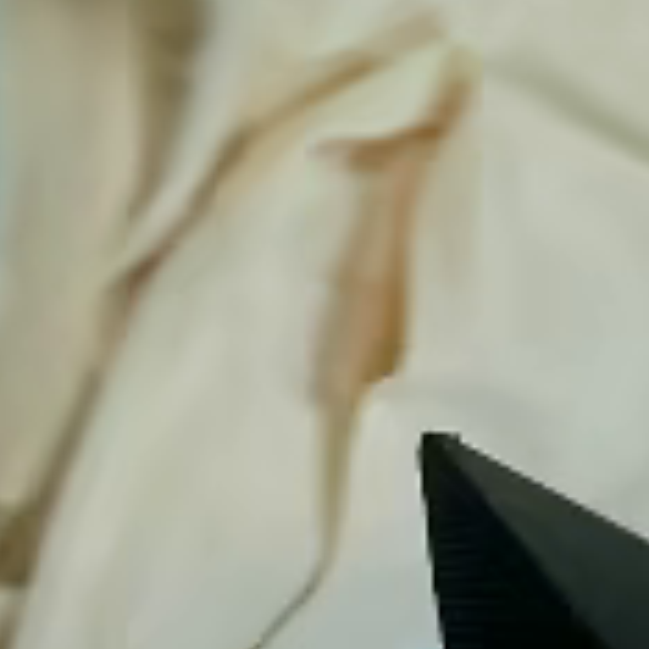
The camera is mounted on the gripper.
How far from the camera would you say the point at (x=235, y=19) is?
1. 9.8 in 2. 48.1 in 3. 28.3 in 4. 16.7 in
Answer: 1
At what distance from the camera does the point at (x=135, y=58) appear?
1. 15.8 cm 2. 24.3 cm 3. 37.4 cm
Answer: 2
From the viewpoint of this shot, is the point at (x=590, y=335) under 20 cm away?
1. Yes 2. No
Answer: 2
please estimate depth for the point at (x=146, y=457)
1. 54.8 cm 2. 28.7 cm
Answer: 2
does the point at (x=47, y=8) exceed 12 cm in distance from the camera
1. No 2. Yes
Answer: 2
